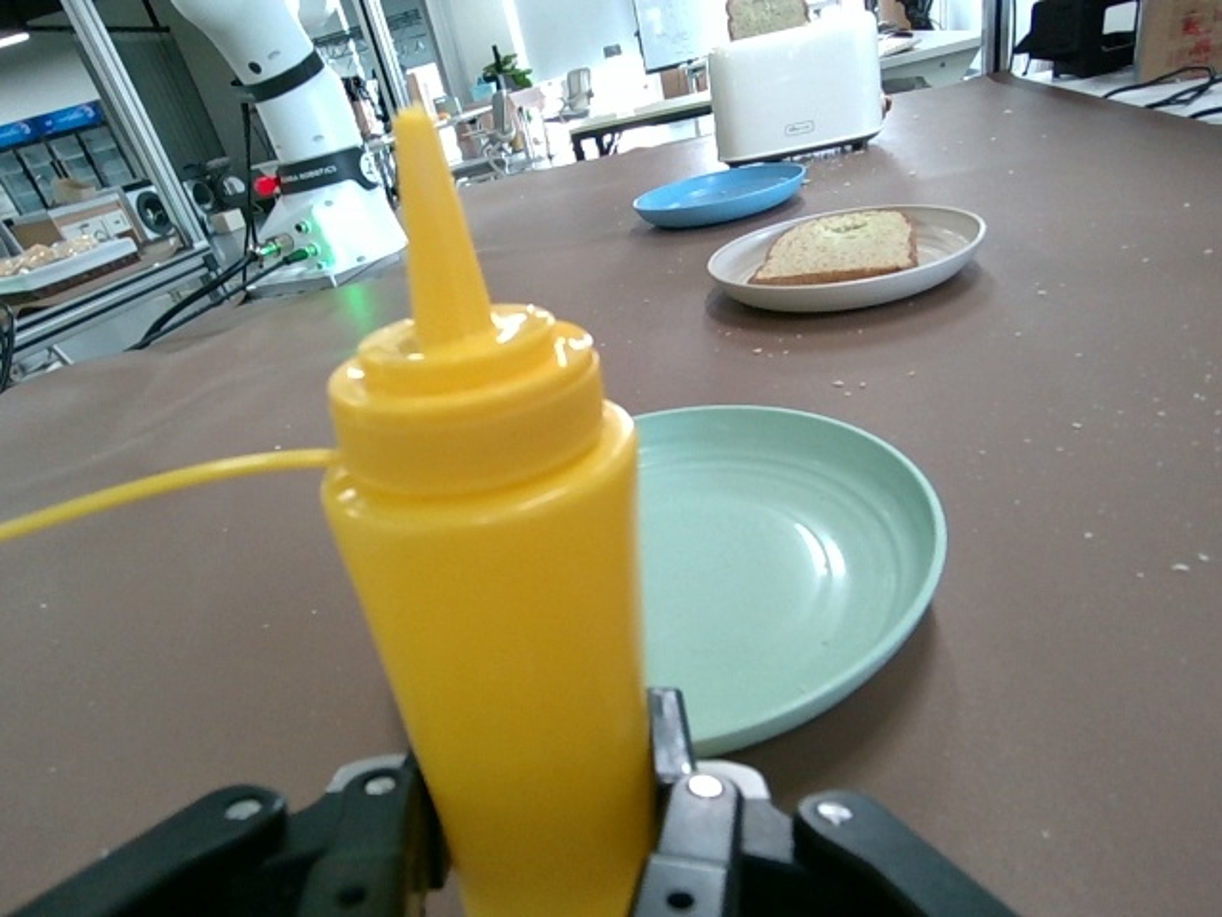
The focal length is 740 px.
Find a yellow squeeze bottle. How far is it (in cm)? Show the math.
Location: (482, 482)
Endpoints: (330, 523), (635, 507)
Apparent size = √((635 − 330)² + (523 − 507)²) = 305 px
True size ≈ 3.6 cm
Distance from the camera = focal length × true size ÷ apparent size = 740 × 3.6 ÷ 305 = 8.7 cm
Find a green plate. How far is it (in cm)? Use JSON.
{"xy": [795, 535], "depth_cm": 29.1}
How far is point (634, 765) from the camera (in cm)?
11.3
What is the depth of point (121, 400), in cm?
68.5
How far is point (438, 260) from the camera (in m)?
0.079
